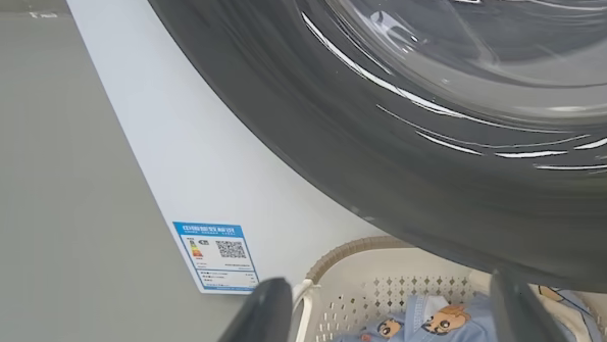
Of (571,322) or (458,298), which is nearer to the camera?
(571,322)

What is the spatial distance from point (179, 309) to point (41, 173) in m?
0.34

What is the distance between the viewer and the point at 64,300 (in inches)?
24.74

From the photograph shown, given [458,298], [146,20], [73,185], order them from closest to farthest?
[146,20] < [458,298] < [73,185]

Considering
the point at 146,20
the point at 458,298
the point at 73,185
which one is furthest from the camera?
the point at 73,185

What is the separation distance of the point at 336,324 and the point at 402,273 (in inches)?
3.12

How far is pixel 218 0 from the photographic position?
0.32m

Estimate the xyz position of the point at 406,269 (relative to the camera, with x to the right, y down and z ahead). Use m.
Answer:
(0.097, 0.093, 0.468)

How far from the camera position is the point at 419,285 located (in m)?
0.47

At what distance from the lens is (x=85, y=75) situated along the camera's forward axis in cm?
96.9

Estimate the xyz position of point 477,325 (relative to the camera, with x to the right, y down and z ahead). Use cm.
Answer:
(13.7, 12.2, 37.8)

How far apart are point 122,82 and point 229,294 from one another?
0.29 meters

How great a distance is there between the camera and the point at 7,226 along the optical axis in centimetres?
72.6

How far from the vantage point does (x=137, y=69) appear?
401 mm

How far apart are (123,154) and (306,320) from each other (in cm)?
48.2

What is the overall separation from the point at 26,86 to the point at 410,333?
0.82m

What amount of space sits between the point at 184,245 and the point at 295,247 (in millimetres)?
116

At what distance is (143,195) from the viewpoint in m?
0.73

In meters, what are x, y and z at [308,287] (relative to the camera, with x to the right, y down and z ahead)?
(0.005, 0.097, 0.423)

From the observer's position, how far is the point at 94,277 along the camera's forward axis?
64.7cm

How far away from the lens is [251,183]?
1.502ft

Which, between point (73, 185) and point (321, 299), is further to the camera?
point (73, 185)
